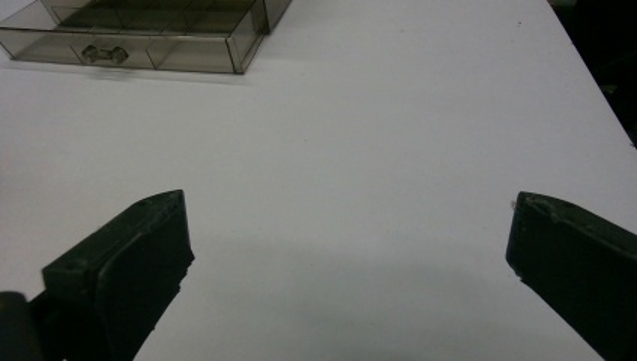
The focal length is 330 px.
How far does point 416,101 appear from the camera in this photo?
0.223 meters

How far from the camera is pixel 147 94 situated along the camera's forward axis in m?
0.246

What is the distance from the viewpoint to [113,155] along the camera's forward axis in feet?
0.664

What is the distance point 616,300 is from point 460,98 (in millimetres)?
183

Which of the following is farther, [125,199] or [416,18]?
[416,18]

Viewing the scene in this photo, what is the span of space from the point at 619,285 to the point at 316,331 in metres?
0.097

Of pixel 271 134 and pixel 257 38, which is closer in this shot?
pixel 271 134

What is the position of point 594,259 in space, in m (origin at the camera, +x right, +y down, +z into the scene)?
(0.057, 0.016, 0.066)

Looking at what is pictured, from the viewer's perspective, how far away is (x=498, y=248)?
0.148 m

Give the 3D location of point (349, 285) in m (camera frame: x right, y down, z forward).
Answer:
(0.014, 0.045, 0.141)

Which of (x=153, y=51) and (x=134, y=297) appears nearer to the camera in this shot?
(x=134, y=297)

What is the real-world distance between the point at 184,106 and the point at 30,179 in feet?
0.329

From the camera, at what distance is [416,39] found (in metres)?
0.279

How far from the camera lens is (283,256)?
151 millimetres

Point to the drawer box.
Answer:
(152, 33)

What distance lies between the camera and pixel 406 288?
13.9cm

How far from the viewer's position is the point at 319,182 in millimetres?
180

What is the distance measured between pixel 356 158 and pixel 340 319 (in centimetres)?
9.2
